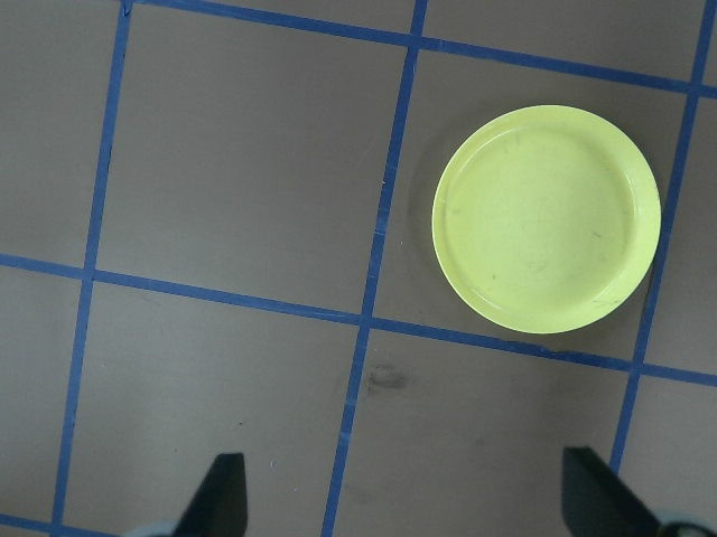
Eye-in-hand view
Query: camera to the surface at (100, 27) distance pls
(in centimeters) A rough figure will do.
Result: 43 cm.
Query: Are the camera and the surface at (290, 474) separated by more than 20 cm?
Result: yes
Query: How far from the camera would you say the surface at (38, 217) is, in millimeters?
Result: It's about 442 mm away.
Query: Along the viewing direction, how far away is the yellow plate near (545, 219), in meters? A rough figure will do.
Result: Roughly 0.43 m from the viewpoint.
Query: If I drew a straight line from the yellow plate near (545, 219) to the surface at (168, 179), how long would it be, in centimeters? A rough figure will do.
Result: roughly 32 cm
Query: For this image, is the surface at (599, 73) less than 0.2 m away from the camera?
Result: no
